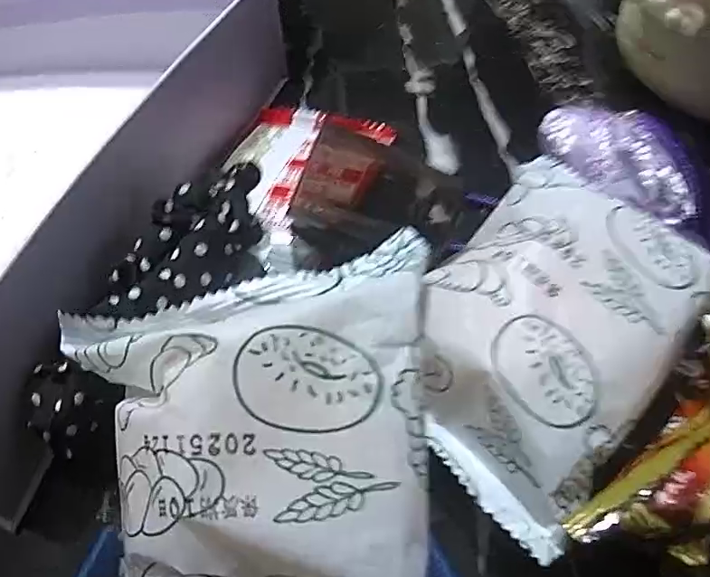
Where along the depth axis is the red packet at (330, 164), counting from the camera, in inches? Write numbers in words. Seven inches
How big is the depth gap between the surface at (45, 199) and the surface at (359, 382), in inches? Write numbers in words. Four inches
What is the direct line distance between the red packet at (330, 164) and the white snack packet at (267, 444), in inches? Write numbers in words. Four inches
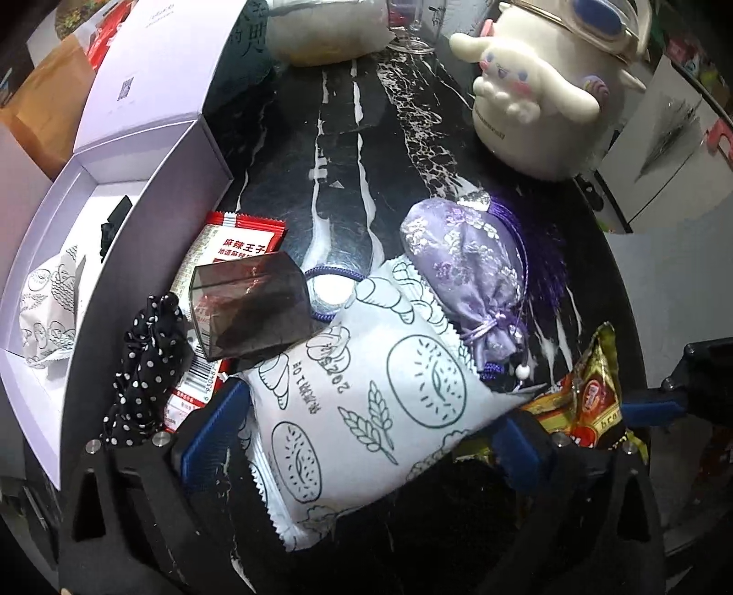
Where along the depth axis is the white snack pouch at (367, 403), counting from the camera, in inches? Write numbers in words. Three inches
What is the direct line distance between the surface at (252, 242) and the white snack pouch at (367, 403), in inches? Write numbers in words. Four inches
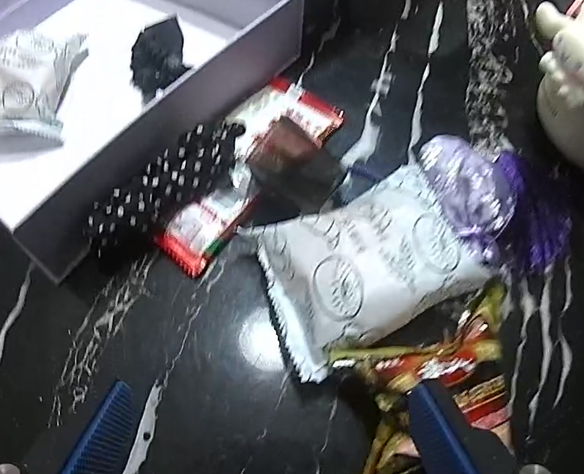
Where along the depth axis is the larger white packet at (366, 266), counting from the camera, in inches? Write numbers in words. Eight inches
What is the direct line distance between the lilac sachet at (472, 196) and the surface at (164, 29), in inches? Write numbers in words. Nine inches
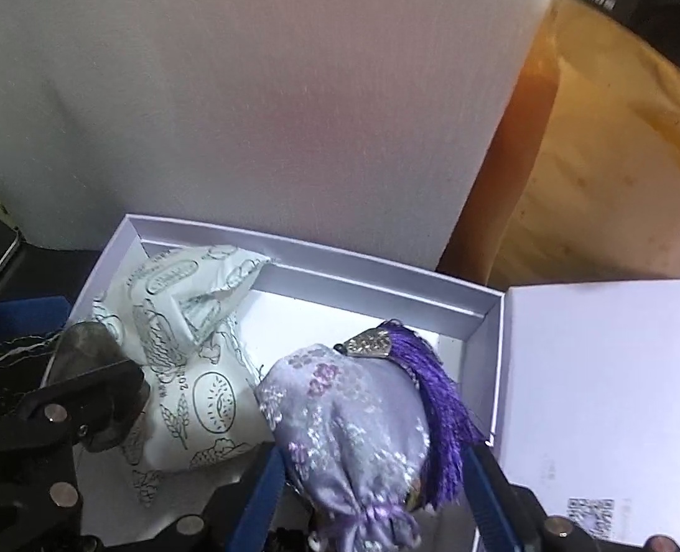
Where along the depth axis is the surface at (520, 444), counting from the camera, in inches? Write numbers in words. Five inches
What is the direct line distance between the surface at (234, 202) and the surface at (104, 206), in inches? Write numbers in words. Four inches
